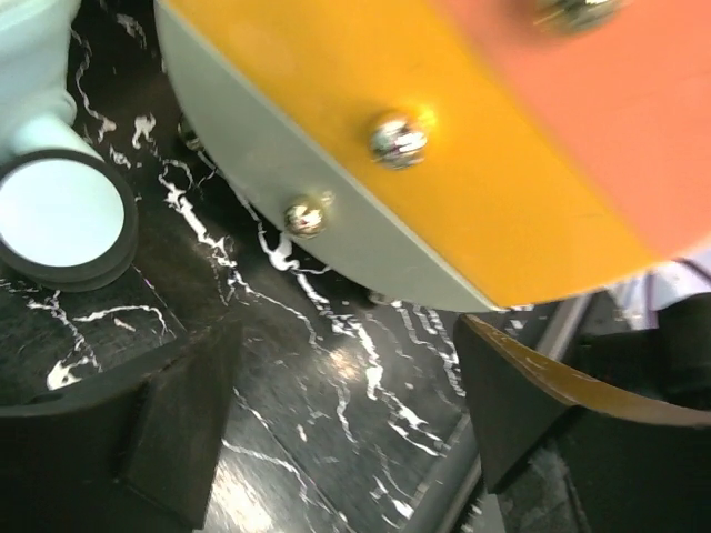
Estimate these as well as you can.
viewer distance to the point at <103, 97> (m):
0.245
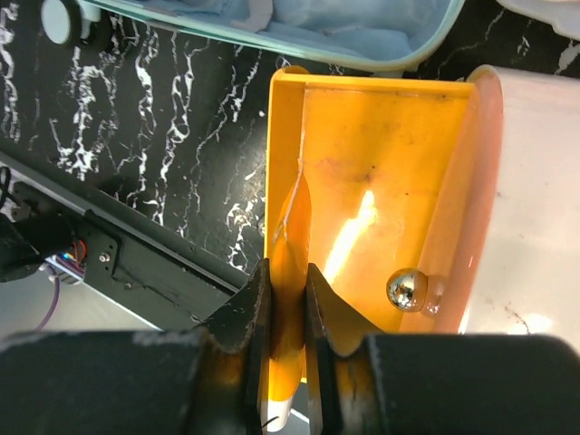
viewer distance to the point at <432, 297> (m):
0.171
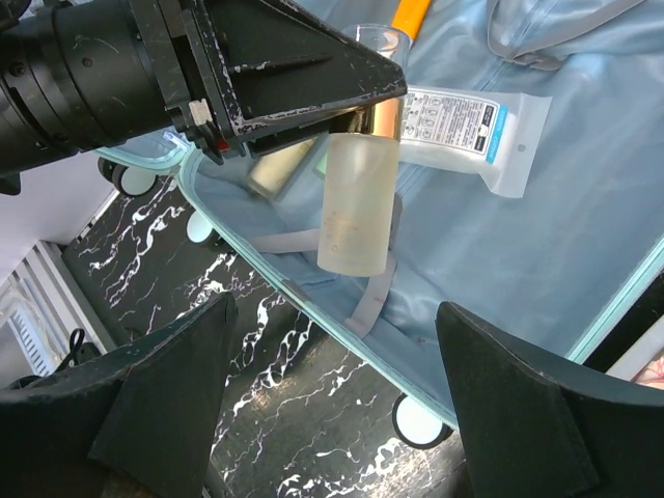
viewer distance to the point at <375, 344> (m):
0.365
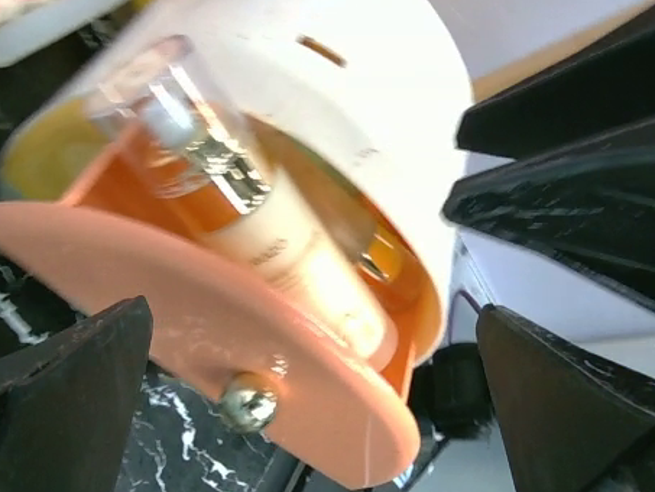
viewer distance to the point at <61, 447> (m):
0.097
